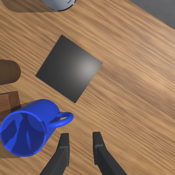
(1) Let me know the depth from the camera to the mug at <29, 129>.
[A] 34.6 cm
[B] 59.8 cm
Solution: A
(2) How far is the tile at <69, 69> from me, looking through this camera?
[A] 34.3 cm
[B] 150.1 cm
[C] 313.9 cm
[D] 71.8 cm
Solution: A
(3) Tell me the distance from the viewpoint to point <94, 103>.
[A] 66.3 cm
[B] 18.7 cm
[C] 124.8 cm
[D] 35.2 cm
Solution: D
